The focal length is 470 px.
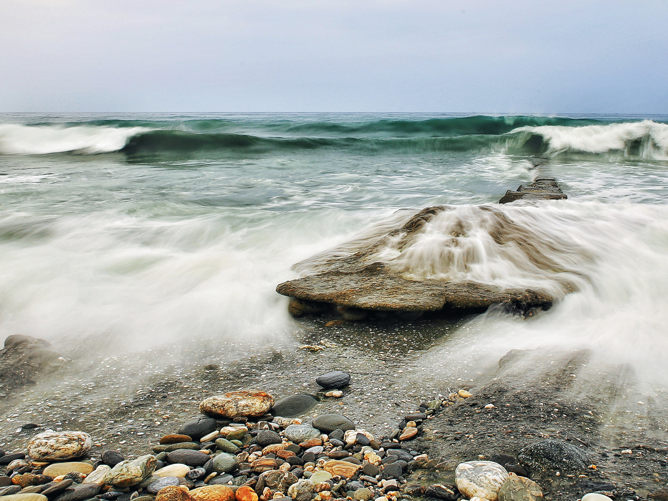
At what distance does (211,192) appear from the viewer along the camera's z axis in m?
7.97

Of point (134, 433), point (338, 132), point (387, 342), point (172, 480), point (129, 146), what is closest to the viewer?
point (172, 480)

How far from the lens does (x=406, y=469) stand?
153 cm

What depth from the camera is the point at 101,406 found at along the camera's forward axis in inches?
77.9

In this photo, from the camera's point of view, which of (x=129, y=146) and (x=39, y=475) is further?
(x=129, y=146)

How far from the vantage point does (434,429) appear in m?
1.78

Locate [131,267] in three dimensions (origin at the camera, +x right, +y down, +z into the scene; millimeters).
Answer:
(-1767, 151, 4000)

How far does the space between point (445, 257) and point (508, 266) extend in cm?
46

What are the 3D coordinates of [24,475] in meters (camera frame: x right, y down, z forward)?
(-0.97, 0.71, 1.42)

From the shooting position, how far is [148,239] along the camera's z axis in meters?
4.83

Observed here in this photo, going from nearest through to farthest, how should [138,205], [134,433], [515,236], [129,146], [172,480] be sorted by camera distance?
[172,480], [134,433], [515,236], [138,205], [129,146]

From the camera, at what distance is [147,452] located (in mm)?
1645

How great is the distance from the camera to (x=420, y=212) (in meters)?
4.81

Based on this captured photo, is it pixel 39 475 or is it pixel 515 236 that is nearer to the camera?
pixel 39 475

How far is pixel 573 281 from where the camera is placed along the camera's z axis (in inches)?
132

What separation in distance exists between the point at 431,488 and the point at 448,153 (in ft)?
50.1

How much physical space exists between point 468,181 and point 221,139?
9920 mm

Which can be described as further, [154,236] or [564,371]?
[154,236]

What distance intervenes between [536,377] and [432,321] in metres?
0.82

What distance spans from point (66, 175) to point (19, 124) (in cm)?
1343

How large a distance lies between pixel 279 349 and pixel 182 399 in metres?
0.67

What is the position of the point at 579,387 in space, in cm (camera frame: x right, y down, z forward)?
(103, 58, 204)

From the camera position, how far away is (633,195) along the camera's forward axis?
7.39 m
